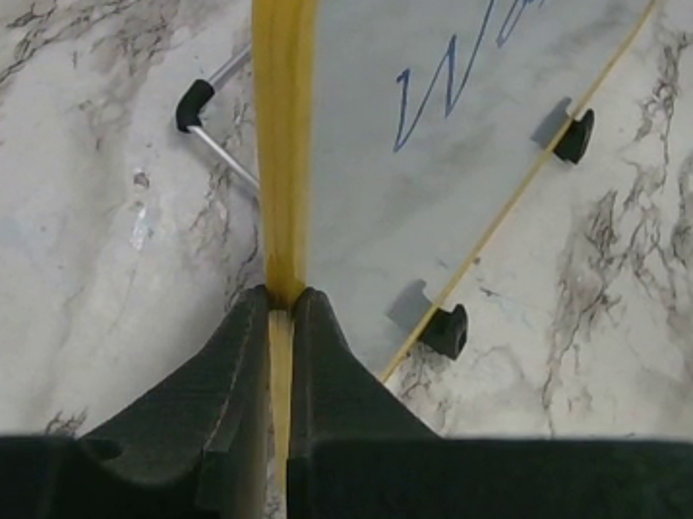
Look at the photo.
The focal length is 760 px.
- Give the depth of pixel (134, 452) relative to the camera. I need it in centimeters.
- Roughly 7.4 centimeters.
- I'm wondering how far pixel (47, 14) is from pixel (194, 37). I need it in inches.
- Roughly 2.7 inches.
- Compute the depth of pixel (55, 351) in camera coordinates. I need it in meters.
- Roughly 0.304 meters.
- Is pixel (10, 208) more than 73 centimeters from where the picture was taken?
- No.
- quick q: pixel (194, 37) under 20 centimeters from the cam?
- No.
